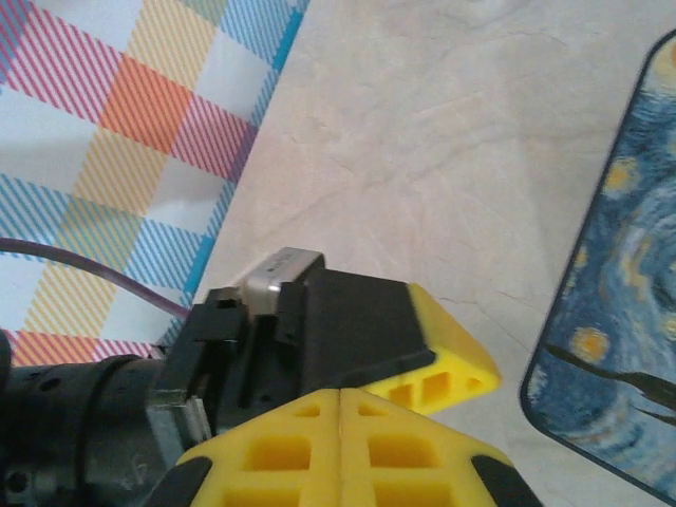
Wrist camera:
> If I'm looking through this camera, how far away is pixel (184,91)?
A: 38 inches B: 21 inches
B: 21 inches
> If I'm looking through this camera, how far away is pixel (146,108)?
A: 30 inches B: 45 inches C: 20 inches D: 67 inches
C: 20 inches
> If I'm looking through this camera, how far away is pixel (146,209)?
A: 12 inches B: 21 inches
B: 21 inches
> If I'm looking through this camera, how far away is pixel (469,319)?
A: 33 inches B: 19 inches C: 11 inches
C: 11 inches
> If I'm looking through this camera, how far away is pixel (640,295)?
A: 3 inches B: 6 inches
B: 6 inches
